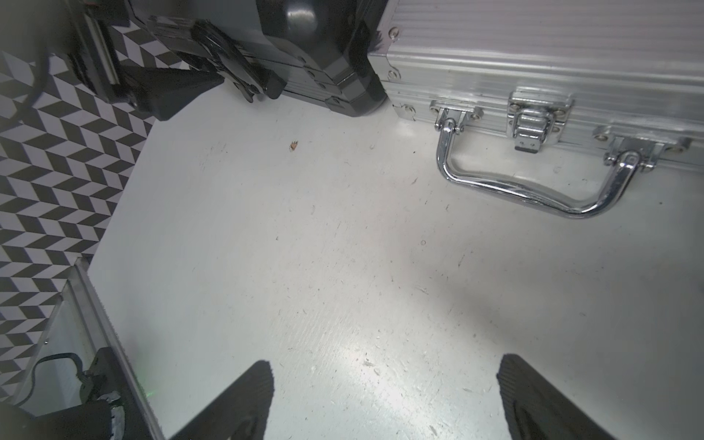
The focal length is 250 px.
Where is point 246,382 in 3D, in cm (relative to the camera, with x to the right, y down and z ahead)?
(-3.7, 4.8, 8.1)

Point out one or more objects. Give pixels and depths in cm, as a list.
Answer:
- handle (534,191): 15.1 cm

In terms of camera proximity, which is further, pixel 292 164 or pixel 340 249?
pixel 292 164

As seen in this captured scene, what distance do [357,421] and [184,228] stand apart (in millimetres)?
287

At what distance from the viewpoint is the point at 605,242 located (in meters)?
0.14

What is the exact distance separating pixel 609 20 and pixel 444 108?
7.8 cm

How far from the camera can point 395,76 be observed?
0.523 feet

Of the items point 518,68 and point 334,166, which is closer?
point 518,68

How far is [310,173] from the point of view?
0.795 ft

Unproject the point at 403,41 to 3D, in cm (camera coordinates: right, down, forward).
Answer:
(2.7, -10.1, 14.6)

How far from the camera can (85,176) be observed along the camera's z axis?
38.6 centimetres

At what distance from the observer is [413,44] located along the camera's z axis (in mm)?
143

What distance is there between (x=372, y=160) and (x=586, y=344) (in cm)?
17.9

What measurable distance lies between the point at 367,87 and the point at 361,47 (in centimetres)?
2.5

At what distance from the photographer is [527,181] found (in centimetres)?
16.1

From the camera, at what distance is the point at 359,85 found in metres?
0.18

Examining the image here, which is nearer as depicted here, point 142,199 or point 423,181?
point 423,181

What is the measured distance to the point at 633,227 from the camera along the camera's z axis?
0.14 metres
